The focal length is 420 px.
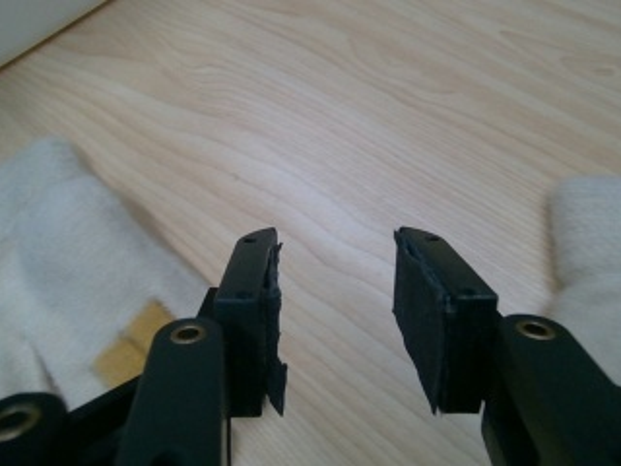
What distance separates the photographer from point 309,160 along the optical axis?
0.745 ft

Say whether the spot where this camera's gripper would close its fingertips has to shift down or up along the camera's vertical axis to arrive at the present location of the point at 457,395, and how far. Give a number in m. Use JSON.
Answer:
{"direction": "down", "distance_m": 0.023}

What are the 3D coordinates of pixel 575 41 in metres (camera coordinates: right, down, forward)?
(0.159, -0.115, 0.255)

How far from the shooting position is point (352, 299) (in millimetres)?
188

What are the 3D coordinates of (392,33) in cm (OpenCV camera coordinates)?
(5.3, -12.8, 27.2)

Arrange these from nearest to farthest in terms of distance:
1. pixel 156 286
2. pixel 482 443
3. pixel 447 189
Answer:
pixel 482 443
pixel 156 286
pixel 447 189

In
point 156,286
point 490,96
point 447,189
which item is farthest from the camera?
point 490,96

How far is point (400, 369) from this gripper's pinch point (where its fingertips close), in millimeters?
84

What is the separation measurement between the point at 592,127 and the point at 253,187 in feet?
0.596

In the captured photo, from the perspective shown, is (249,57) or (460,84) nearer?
(460,84)

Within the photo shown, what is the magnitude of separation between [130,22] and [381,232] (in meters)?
0.244

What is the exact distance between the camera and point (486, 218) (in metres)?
0.203

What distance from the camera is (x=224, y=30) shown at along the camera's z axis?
28.7cm

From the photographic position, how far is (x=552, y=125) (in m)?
0.226

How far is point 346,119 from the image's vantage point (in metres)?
0.239

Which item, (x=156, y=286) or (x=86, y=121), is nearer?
(x=156, y=286)

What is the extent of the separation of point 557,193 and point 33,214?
0.825ft

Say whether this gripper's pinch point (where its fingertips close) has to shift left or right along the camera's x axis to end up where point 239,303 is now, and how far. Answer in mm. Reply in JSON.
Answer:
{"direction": "left", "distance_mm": 19}

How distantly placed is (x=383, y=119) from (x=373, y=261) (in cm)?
8.8

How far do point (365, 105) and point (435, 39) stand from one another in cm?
7.1

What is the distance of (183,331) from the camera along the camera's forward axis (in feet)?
0.227

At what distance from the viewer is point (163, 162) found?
0.769 ft

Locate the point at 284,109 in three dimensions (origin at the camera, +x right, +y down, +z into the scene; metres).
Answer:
(-0.015, -0.072, 0.247)

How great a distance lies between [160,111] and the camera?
254mm

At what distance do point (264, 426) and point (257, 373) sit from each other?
10.6 cm

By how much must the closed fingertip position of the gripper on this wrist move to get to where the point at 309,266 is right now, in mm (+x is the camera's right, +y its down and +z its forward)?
(-7, 9, 85)
